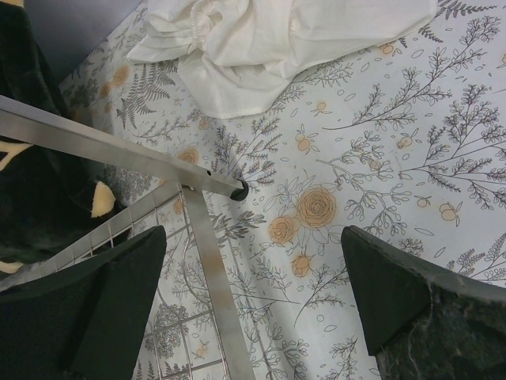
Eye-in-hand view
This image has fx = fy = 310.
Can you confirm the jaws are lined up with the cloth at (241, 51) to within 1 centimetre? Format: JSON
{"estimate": false}

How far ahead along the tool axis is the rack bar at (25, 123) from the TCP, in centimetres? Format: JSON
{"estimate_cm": 4.7}

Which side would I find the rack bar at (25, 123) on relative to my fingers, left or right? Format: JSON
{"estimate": "left"}

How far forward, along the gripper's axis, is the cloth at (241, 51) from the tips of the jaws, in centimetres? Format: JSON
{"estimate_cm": 25.1}

